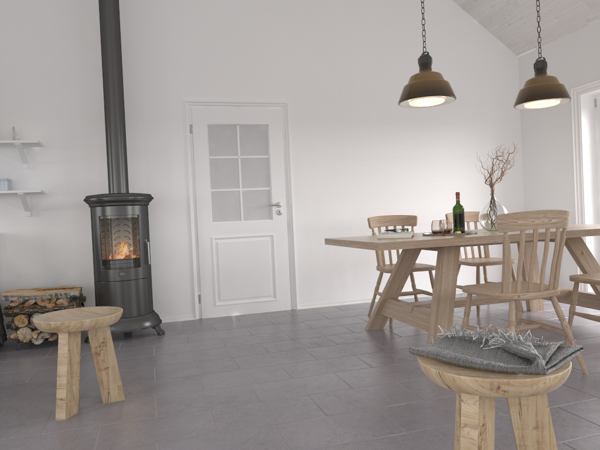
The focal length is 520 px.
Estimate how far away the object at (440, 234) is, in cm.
376.6
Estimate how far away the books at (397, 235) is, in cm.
366.8
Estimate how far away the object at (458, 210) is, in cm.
377.1
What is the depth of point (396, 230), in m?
3.65
